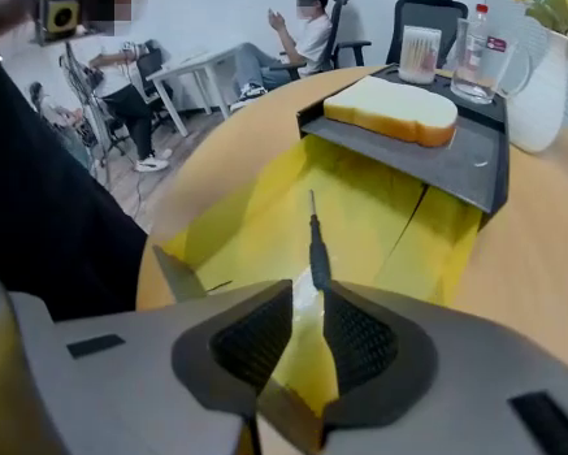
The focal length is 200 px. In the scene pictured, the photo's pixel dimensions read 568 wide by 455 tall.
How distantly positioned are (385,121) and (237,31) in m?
2.085

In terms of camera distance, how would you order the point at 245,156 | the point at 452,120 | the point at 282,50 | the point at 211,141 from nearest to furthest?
the point at 452,120 → the point at 245,156 → the point at 211,141 → the point at 282,50

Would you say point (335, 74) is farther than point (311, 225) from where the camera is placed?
Yes

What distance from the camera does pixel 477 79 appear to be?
0.126 m

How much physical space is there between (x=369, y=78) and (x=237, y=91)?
127.1 cm

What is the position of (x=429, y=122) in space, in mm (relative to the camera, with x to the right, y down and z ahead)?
(131, -90, 130)

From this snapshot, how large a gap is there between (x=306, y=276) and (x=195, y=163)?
267mm

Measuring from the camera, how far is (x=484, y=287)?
0.124 m

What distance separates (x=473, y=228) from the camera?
0.117 meters

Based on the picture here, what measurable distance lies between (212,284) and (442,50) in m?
1.403

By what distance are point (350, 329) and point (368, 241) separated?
0.337ft

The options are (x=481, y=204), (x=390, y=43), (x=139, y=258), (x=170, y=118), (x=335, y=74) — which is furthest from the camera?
(x=170, y=118)

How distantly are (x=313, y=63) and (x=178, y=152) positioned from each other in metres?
1.575

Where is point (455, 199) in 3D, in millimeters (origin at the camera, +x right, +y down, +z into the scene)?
(185, -23, 164)

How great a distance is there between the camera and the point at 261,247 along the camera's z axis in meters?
0.200

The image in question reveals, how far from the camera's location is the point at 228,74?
171.9cm

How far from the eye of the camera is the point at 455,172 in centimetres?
12.2

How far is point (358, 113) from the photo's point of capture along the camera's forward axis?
16.6cm

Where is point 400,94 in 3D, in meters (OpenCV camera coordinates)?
(0.133, -0.150, 0.166)

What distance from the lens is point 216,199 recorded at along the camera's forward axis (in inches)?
10.06

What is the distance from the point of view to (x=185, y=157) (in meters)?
1.759

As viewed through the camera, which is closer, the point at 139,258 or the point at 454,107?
the point at 454,107

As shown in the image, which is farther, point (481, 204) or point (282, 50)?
point (282, 50)
